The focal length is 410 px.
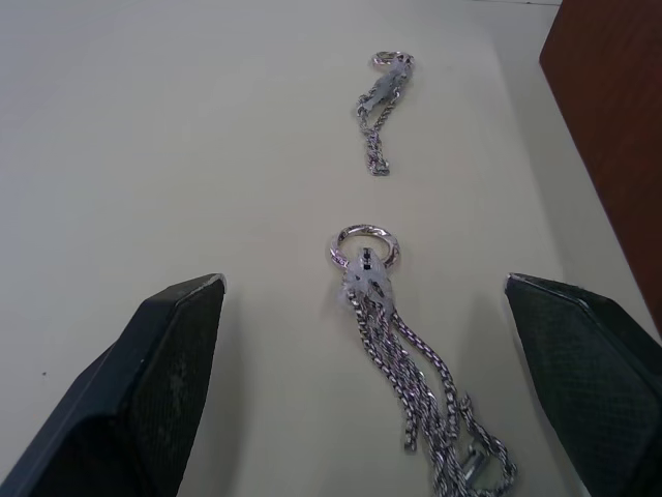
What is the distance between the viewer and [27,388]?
96 millimetres

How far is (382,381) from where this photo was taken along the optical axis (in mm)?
98

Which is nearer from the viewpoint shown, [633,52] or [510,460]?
[510,460]

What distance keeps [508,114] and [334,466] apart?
0.150 metres

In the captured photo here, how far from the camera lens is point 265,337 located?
4.14 inches

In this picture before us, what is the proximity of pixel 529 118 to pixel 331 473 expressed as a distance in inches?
6.03

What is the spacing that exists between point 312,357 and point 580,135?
134 millimetres

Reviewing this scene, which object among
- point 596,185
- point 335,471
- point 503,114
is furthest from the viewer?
point 503,114

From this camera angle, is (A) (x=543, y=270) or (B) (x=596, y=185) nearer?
(A) (x=543, y=270)

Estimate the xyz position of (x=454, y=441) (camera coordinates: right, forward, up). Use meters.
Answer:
(0.027, 0.089, -0.042)

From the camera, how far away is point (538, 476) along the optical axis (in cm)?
8.4

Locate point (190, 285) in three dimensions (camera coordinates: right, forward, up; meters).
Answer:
(-0.031, 0.090, -0.008)

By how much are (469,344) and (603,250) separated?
57 mm

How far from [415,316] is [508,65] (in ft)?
0.495

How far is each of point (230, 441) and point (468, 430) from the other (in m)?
0.053

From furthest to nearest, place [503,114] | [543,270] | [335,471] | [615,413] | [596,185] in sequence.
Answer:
[503,114] → [596,185] → [543,270] → [335,471] → [615,413]

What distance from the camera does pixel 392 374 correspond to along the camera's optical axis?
0.323 ft

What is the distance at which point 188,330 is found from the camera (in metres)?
0.076

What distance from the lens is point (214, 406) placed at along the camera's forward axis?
0.094 metres

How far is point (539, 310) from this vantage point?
0.085 meters

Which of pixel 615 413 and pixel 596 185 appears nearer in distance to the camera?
pixel 615 413

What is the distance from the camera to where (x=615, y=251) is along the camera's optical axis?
122mm

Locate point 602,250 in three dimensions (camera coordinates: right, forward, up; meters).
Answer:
(0.083, 0.123, 0.000)
